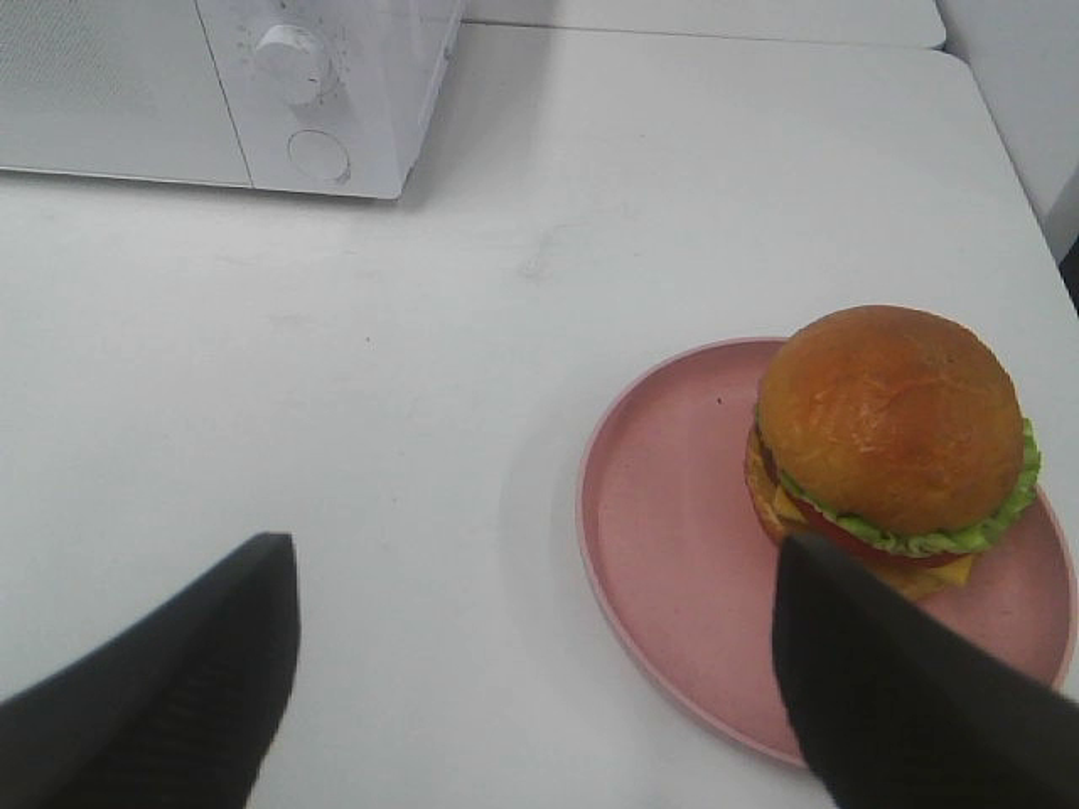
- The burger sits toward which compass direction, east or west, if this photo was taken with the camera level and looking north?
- East.
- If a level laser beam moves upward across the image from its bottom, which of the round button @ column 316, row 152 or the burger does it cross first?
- The burger.
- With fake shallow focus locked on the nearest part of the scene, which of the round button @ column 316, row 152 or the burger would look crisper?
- The burger.
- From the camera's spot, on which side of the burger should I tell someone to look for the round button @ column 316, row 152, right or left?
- Left.
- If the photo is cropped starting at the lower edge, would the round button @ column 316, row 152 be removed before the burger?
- No.
